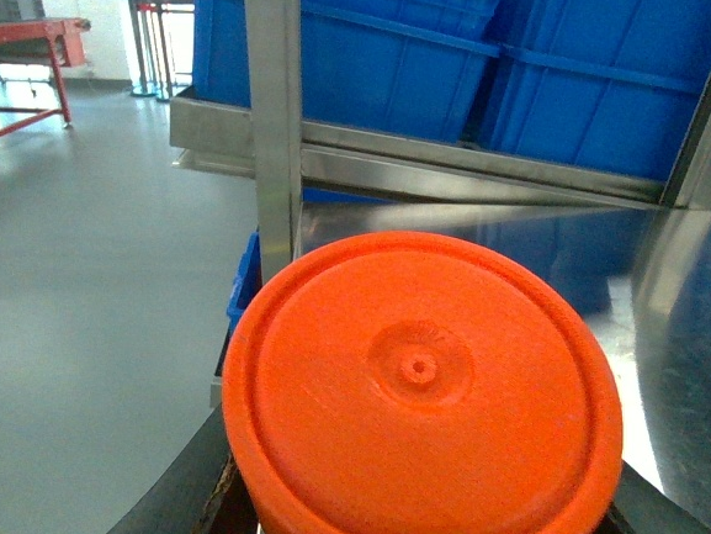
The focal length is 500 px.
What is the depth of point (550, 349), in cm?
6.7
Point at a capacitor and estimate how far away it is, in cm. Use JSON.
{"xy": [422, 389], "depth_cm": 6.5}
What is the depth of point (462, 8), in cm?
72.7
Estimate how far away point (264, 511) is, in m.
0.062
